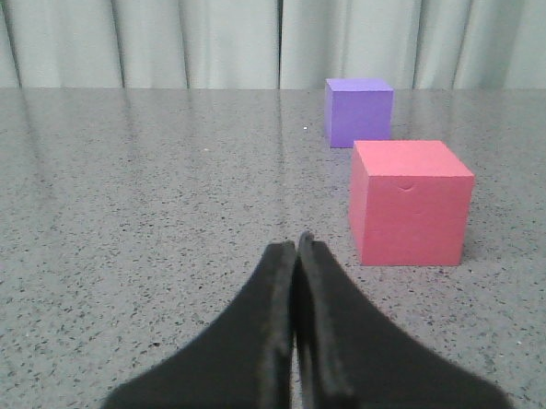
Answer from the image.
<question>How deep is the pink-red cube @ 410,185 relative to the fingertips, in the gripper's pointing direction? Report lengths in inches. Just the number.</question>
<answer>5.4</answer>
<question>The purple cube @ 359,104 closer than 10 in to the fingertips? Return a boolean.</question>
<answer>false</answer>
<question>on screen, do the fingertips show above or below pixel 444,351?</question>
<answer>above</answer>
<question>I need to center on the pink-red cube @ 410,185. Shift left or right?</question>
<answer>right</answer>
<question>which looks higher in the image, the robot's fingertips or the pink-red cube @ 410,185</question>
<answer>the pink-red cube @ 410,185</answer>
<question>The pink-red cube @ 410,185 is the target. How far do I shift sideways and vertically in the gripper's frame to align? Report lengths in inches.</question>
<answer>right by 2.6; down by 1.0</answer>
